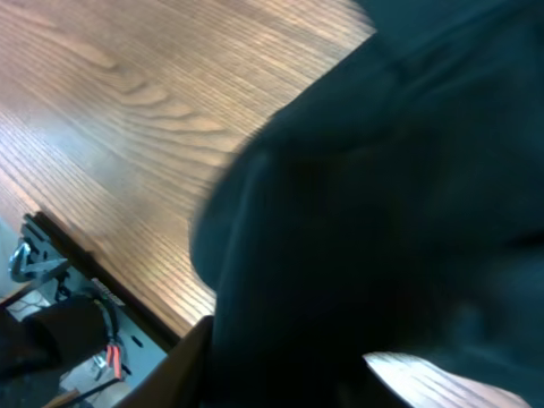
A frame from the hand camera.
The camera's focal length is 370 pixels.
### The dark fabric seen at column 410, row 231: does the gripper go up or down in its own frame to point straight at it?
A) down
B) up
A

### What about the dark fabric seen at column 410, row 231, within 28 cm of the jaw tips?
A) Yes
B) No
A

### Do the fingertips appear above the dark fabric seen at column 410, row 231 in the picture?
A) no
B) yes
A

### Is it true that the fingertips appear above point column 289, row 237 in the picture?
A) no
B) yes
A

